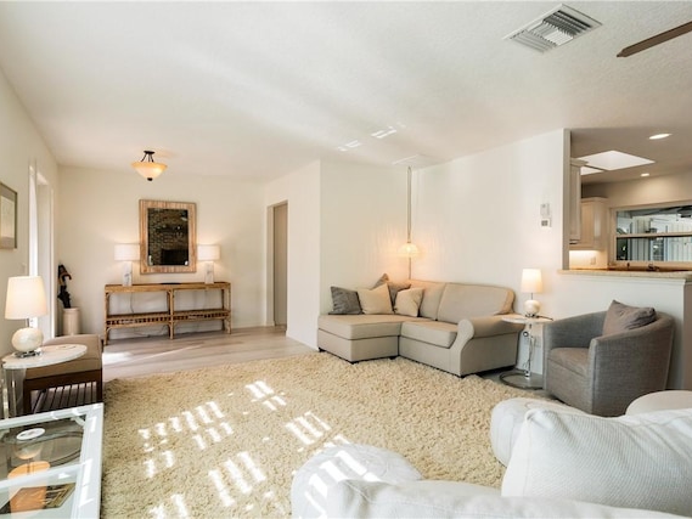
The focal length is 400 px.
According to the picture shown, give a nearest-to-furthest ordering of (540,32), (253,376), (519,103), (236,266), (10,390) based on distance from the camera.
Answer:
(540,32) < (10,390) < (519,103) < (253,376) < (236,266)

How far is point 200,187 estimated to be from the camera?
6.50 m

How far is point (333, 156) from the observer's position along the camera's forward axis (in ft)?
16.6

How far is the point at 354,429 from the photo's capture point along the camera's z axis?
2767 millimetres

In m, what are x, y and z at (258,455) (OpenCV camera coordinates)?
(-0.54, 1.19, 2.40)

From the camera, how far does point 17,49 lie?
7.97 ft

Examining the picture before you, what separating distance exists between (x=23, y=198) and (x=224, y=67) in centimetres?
218

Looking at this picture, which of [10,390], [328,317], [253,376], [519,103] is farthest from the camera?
[328,317]

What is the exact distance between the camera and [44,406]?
3144mm

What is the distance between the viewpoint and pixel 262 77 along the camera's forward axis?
280 cm

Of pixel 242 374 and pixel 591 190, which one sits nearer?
pixel 242 374

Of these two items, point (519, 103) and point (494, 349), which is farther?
point (494, 349)

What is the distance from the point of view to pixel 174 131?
159 inches

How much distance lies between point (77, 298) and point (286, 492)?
523 cm

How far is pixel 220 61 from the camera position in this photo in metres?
2.57

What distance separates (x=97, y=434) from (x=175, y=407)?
1.20 m

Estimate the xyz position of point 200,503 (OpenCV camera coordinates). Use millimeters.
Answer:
(-713, 1193, 1916)

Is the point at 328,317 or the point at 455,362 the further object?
the point at 328,317

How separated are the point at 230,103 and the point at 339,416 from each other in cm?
267

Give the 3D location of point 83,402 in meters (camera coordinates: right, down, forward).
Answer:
(-2.19, 1.19, 3.25)

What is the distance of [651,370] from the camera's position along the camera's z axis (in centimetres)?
305

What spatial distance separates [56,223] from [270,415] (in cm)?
443

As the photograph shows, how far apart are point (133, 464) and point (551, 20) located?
340cm
